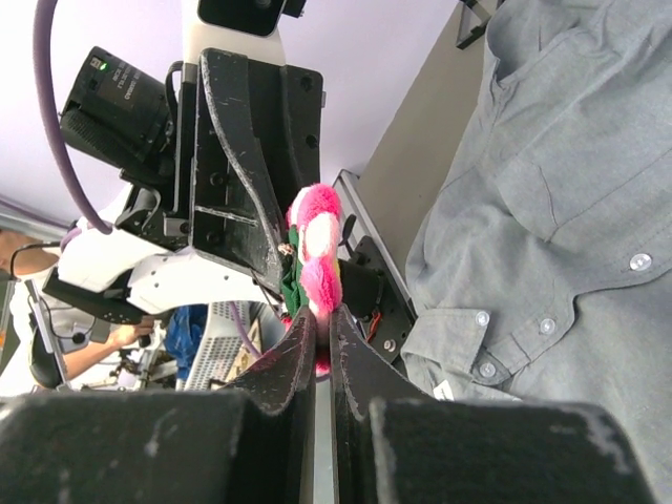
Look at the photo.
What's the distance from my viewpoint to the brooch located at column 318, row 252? That's 131 mm.
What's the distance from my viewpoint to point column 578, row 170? That's 304 mm.
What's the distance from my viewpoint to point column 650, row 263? That's 248 mm.
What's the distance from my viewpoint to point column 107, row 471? That's 30 mm.
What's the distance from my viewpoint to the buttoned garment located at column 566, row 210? That's 298 mm.
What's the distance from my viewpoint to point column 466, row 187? That's 409 mm.
